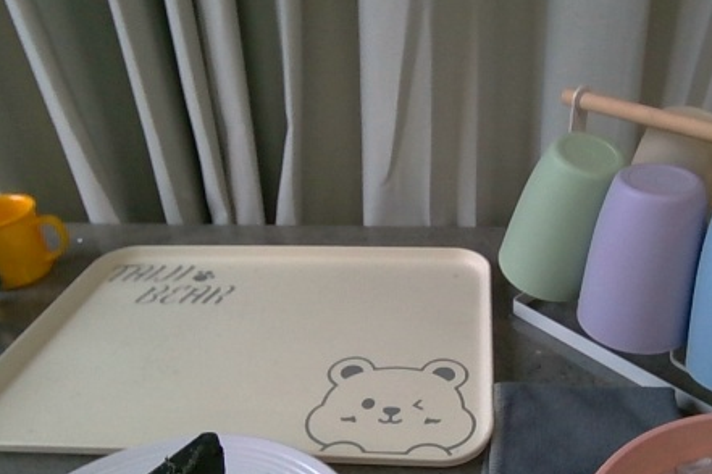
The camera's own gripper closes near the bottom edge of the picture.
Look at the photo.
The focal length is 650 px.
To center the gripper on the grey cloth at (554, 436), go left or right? right
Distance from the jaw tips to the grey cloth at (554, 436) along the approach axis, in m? 0.235
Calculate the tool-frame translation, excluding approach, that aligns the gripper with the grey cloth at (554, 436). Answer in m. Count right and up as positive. 0.064, -0.201
